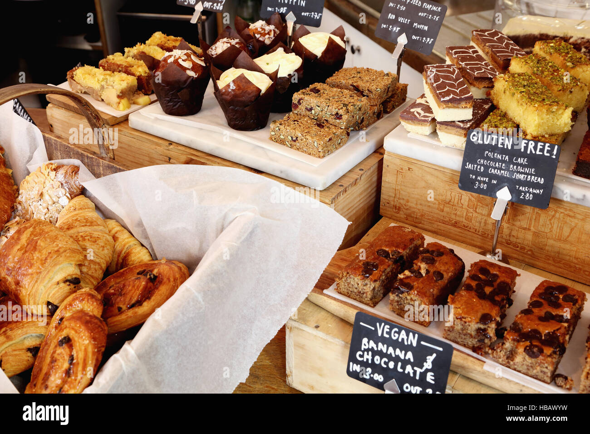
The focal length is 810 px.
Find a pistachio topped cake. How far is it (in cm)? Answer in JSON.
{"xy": [531, 104], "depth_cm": 83.7}
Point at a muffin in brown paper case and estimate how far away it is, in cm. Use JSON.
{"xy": [245, 96], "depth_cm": 95.6}
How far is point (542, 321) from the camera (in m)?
0.723
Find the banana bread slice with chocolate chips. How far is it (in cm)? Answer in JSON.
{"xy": [541, 331], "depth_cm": 71.4}
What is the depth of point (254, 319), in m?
0.744
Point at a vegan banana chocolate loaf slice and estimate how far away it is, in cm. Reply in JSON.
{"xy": [379, 264], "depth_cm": 78.5}
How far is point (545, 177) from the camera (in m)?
0.798
